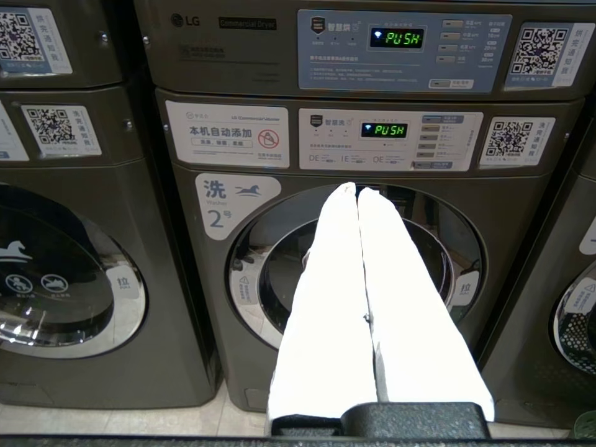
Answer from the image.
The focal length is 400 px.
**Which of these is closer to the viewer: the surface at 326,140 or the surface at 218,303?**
surface at 326,140

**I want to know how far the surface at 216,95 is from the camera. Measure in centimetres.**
61.2

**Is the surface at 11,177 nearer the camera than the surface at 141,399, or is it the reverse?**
surface at 11,177

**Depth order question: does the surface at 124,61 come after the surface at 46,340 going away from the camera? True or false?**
false

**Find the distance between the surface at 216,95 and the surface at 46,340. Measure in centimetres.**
79.7

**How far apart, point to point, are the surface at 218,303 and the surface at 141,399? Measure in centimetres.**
50.8

